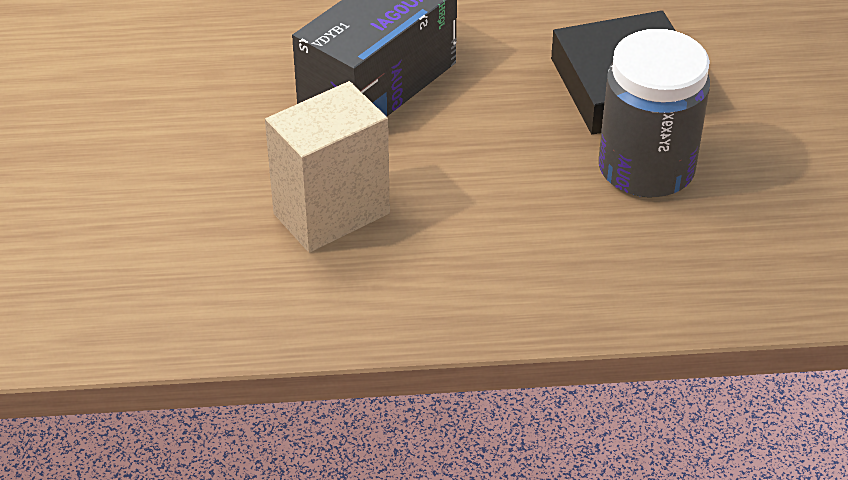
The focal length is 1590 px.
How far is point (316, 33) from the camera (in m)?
1.185
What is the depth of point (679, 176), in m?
1.150
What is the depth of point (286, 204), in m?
1.121
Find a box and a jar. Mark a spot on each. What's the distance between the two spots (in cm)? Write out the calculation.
Box: at (376, 49), depth ≈ 117.2 cm
Jar: at (654, 112), depth ≈ 110.0 cm
Offset across the image ≈ 20.1 cm
Depth offset = 117.2 − 110.0 = 7.2 cm
Straight-line distance = √(offset across the image² + depth offset²) = √(20.1² + 7.2²) = 21.4 cm
